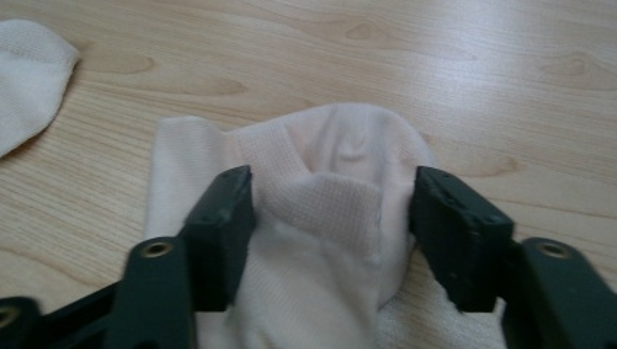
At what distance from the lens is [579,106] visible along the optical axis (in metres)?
0.132

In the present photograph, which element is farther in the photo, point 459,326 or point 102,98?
point 102,98

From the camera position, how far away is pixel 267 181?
0.323 feet

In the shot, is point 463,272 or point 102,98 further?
point 102,98

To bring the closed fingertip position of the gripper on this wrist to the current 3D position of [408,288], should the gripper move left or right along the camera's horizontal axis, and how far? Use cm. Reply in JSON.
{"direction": "right", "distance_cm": 2.2}

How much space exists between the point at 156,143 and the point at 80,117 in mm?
43

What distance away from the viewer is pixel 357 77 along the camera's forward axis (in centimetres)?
14.6

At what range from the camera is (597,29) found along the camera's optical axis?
15.6cm

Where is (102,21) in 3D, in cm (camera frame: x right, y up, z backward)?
(-11.4, 8.6, -17.5)

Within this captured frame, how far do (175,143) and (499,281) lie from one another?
0.102m

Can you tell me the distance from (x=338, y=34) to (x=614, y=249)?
141mm

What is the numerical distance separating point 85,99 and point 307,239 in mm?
127

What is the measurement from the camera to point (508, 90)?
137 millimetres

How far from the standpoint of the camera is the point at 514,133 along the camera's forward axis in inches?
4.95

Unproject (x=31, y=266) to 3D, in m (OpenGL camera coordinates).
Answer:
(-0.092, -0.030, -0.104)

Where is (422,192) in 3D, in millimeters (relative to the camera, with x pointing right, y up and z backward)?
(31, -5, -85)

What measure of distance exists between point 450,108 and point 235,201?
0.103m

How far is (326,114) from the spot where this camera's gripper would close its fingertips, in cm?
3.1

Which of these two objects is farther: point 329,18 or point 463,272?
point 329,18

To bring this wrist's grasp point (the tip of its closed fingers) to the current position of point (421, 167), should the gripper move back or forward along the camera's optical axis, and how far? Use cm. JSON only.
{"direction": "back", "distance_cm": 2.2}

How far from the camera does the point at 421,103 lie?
0.136 m

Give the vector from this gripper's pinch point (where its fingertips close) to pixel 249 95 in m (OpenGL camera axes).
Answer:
(-0.035, 0.044, -0.030)

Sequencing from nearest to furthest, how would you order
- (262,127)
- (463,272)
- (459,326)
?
(463,272) → (459,326) → (262,127)

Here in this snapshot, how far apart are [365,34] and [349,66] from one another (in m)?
0.026

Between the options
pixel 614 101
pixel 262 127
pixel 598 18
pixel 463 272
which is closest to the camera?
pixel 463 272

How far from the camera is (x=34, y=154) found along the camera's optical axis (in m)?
0.128

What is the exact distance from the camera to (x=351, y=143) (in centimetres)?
10.6
